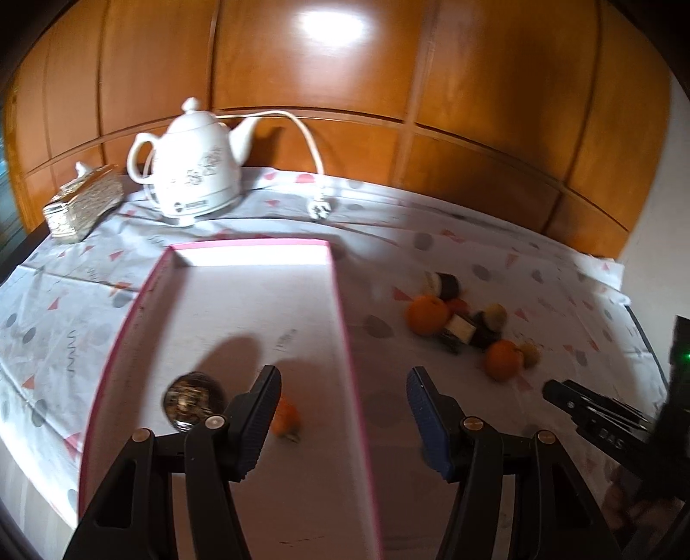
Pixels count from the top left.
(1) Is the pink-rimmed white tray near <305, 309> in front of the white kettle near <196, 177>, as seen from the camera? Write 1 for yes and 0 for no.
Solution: 1
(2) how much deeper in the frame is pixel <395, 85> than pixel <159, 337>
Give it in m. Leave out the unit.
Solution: 0.146
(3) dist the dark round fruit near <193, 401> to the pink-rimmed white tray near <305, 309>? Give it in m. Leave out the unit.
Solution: 0.134
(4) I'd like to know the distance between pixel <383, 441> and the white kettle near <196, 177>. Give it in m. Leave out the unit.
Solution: 0.391
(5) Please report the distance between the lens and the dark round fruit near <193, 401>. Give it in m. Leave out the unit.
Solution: 0.139
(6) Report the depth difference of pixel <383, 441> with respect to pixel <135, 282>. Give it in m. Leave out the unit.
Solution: -0.080
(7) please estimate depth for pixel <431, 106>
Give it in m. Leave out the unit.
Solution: 0.359
